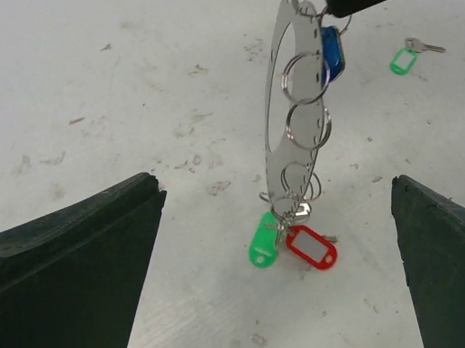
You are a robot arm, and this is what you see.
more distant: the blue-tagged key at (330,33) or the green tag at (264,253) = the green tag
true length of the red tag at (309,245) = 4 cm
the red tag at (309,245) est. width = 2 cm
3D dist the green tag at (264,253) to the blue-tagged key at (330,33) = 19 cm
